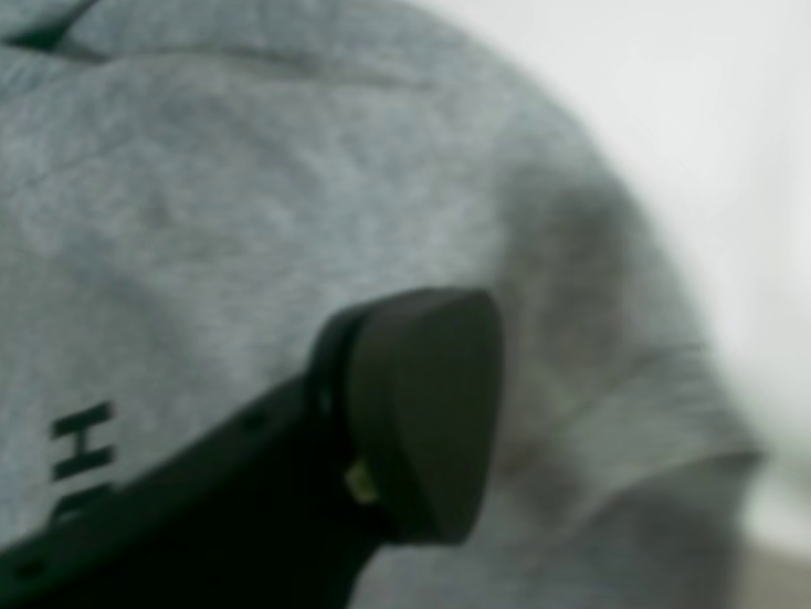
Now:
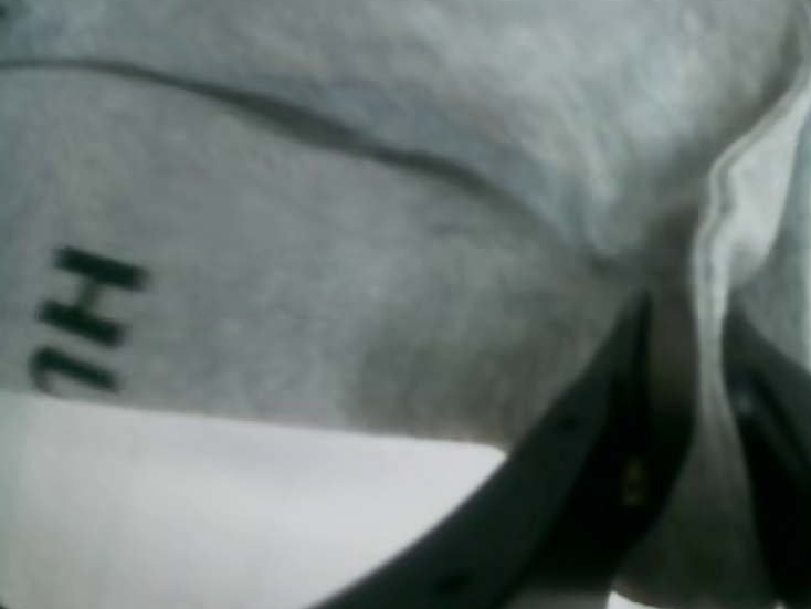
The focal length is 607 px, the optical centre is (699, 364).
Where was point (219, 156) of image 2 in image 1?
out of view
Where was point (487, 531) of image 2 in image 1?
on the gripper
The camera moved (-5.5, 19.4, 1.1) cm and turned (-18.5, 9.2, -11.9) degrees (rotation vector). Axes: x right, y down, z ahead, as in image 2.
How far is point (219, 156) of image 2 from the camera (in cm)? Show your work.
In image 1: out of view, so can't triangulate
Depth by eye: about 13.9 cm
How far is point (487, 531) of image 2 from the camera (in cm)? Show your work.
In image 1: it moves with the camera, so can't triangulate
Depth by eye: about 6.5 cm
